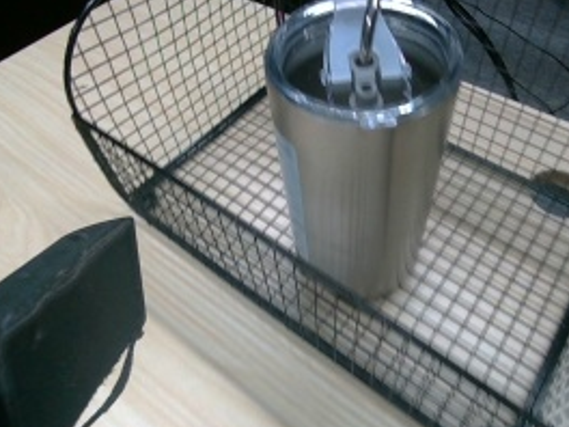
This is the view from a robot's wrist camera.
**How far away from the viewer does the spot at pixel x=451, y=205 sit?**
360 millimetres.

**the depth at the spot at pixel x=134, y=7?**
583 millimetres.

**Estimate the camera's range to the tumbler at x=361, y=145.**
201 millimetres.

**Checking: how far is the spot at pixel x=317, y=16 from my camera right now?**
238 millimetres.

